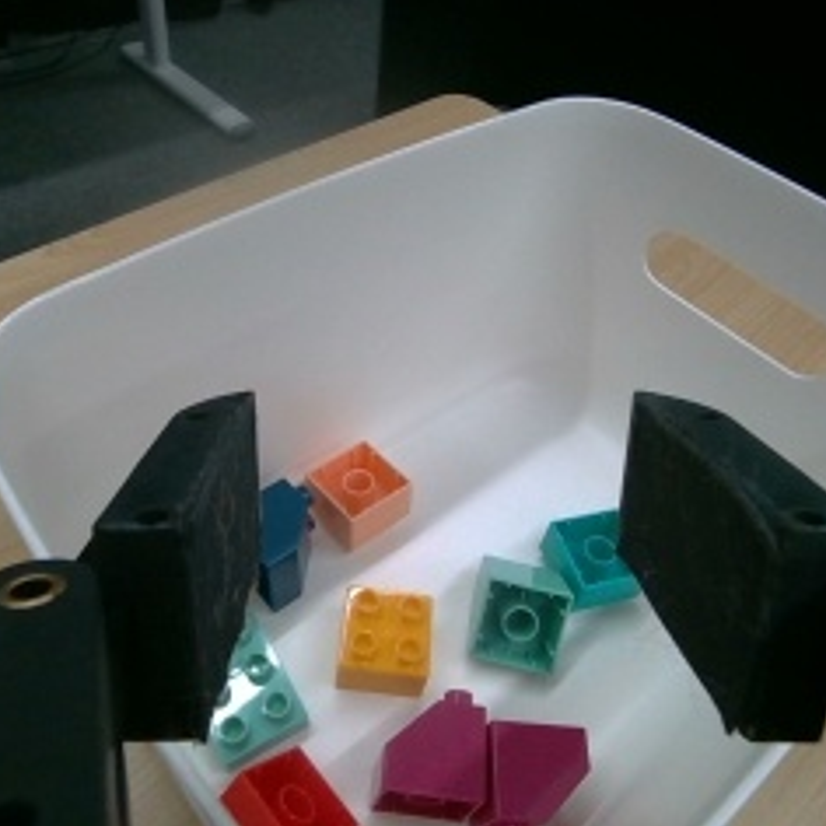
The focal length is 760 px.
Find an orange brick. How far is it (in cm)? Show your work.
Pixel: (386, 652)
Edge pixels: (381, 689), (389, 592)
Span in pixels = sqrt((389 - 381)^2 + (689 - 592)^2) = 97 px
True span ≈ 3.4 cm
Distance from the camera = focal length * true span / span in pixels = 760 * 3.4 / 97 = 26.6 cm
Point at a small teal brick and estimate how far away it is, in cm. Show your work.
Pixel: (523, 596)
Edge pixels: (507, 663), (530, 564)
Span in pixels = sqrt((530 - 507)^2 + (663 - 564)^2) = 102 px
True span ≈ 3.7 cm
Distance from the camera = focal length * true span / span in pixels = 760 * 3.7 / 102 = 27.6 cm
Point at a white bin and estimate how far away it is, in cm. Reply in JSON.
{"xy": [442, 320], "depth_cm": 32.3}
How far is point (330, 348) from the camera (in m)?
0.283
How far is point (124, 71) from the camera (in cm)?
188.4
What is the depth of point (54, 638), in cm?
6.1
